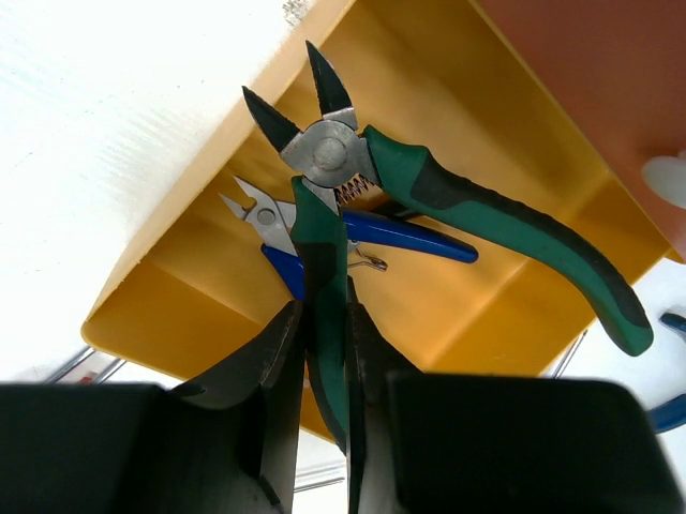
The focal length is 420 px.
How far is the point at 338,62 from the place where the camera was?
6.89 inches

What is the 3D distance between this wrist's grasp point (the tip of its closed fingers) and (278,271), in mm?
55

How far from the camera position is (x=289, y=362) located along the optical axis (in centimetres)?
10.6

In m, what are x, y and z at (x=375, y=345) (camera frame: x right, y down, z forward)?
(0.009, 0.020, 0.101)

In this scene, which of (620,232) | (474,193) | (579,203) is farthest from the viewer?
(579,203)

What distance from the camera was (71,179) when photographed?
0.17 meters

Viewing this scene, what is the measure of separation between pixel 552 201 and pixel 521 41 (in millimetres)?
149

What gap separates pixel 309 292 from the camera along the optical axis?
0.13 m

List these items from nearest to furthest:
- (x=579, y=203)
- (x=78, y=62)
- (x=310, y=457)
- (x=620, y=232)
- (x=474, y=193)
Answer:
(x=474, y=193) < (x=78, y=62) < (x=620, y=232) < (x=579, y=203) < (x=310, y=457)

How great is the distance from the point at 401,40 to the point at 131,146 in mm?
121

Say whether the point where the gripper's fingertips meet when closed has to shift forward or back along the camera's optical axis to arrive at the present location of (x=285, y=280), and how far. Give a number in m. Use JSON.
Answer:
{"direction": "forward", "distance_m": 0.049}

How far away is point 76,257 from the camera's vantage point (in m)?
0.18

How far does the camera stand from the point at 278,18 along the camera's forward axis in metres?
0.16

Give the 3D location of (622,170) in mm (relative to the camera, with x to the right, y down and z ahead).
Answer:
(91, -30, 133)

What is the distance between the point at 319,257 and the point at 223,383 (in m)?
0.06

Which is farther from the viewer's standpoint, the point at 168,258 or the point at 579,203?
the point at 579,203

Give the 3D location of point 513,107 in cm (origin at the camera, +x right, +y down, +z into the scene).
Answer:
(8.7, -7.8, 20.7)

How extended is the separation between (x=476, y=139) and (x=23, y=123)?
0.636ft

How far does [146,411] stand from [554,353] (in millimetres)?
210

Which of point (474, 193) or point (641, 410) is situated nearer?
point (641, 410)

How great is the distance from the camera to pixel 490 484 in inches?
1.13

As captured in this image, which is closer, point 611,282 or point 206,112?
point 611,282

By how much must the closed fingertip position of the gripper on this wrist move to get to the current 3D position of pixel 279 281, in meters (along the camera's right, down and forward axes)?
(-0.024, -0.008, 0.059)

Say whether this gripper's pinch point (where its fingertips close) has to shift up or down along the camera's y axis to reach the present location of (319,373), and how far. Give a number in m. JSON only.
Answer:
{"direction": "down", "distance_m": 0.019}

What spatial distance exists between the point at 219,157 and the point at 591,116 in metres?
0.11

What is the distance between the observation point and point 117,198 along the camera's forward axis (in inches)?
6.79

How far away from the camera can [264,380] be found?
0.08 meters
